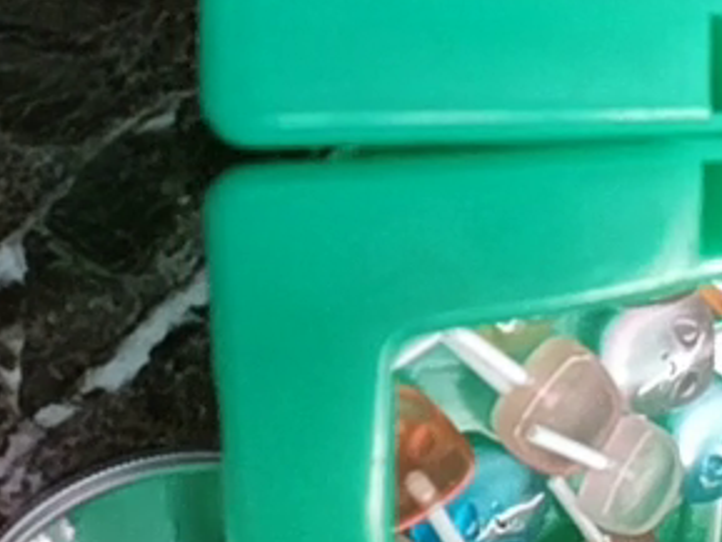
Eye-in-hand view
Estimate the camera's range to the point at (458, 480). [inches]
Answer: roughly 5 inches
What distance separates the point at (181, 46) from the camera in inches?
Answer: roughly 5 inches
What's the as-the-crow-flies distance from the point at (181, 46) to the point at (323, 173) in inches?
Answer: roughly 3 inches
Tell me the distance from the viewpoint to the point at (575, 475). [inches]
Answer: roughly 6 inches
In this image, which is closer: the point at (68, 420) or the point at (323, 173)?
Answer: the point at (323, 173)
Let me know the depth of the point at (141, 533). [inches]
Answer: roughly 5 inches
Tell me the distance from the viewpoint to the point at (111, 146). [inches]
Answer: roughly 5 inches
